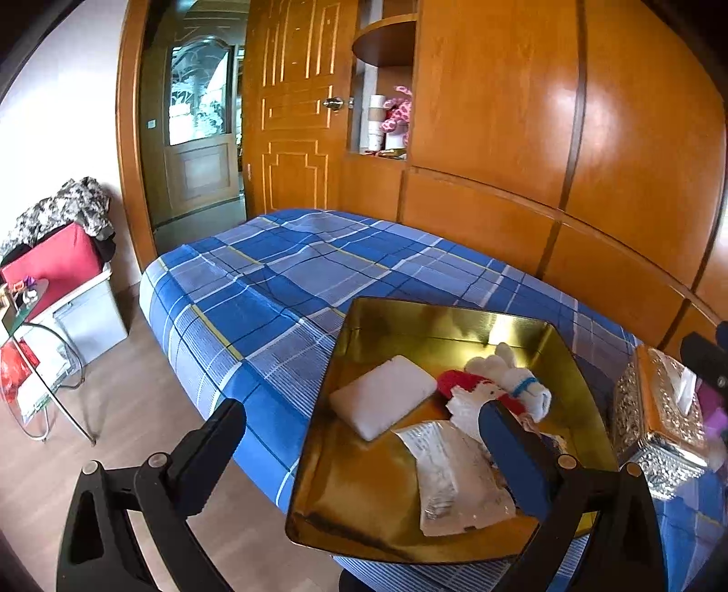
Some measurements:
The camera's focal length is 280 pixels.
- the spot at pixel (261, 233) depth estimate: 62 cm
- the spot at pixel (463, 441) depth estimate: 20 cm
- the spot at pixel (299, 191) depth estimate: 140 cm
